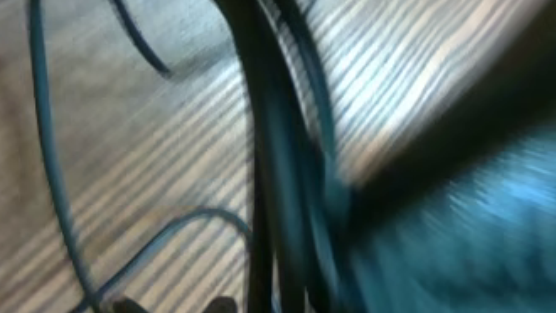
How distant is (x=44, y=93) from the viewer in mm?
172

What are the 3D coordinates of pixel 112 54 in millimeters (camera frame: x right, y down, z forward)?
(-57, -35, 186)

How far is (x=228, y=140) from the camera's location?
230 millimetres

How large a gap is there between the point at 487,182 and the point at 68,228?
0.504ft

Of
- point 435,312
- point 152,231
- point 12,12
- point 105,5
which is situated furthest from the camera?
point 152,231

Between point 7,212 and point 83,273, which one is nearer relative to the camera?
point 7,212

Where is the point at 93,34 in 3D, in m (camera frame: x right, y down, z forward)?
(-0.061, -0.041, 0.181)

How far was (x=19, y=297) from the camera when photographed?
0.572 ft

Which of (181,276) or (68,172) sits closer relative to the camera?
(68,172)

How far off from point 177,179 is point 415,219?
0.157 meters

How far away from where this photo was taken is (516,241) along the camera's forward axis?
7.0cm

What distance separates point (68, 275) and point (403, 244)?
0.147m

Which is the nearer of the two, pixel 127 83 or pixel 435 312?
pixel 435 312

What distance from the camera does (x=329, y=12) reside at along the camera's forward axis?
269mm

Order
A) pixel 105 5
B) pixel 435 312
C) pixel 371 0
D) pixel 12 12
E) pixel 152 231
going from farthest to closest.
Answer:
pixel 371 0 → pixel 152 231 → pixel 105 5 → pixel 12 12 → pixel 435 312

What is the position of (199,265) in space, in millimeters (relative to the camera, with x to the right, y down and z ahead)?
(-32, 44, 228)

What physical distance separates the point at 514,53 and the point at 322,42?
202mm

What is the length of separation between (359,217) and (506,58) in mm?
28

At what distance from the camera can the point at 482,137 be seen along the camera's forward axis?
6.5 cm

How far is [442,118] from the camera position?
71 millimetres

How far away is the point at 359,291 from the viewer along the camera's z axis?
0.074m

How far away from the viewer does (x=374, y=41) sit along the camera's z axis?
0.301 metres

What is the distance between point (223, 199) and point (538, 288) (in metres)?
0.169
